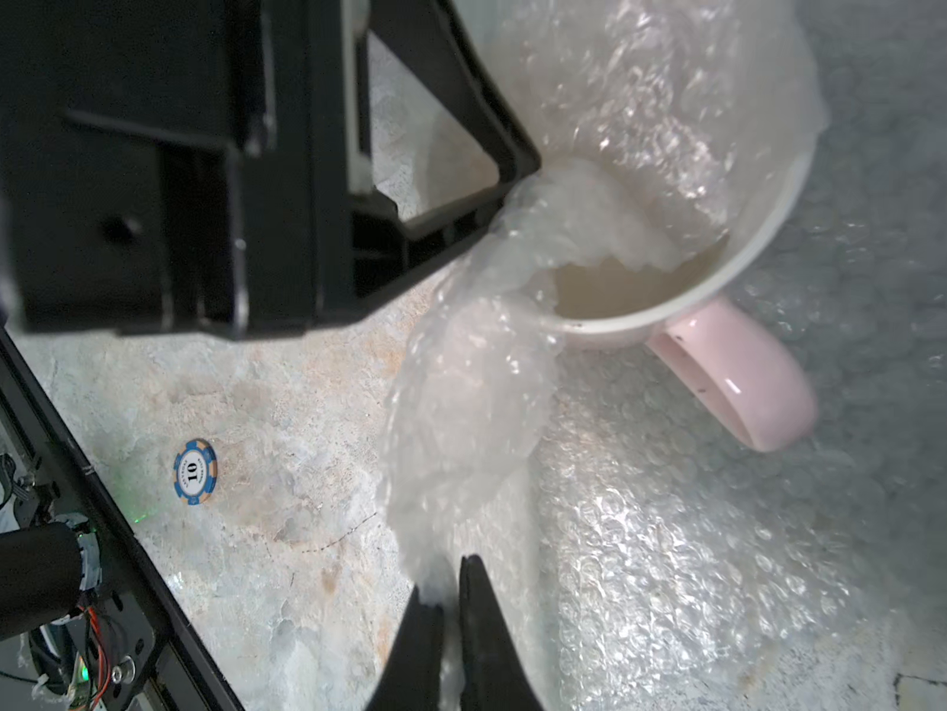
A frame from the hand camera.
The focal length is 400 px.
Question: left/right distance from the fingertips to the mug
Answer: It comes to 6.1 cm right.

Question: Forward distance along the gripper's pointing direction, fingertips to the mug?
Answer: 1.5 cm in the pointing direction.

